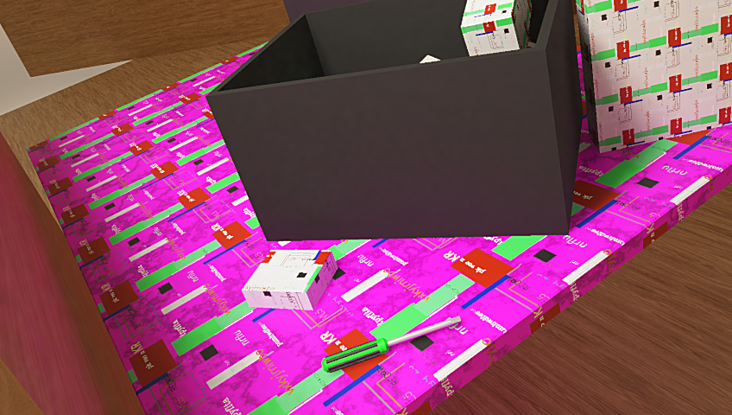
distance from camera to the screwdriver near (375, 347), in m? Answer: 0.631 m
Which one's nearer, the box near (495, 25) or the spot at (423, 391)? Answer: The spot at (423, 391)
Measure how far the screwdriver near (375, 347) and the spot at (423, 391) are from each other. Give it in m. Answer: 0.068 m
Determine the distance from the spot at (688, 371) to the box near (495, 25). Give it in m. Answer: 0.891 m
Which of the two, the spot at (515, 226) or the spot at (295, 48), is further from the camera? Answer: The spot at (295, 48)
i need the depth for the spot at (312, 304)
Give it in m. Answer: 0.725 m
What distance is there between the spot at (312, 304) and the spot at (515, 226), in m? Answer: 0.250 m
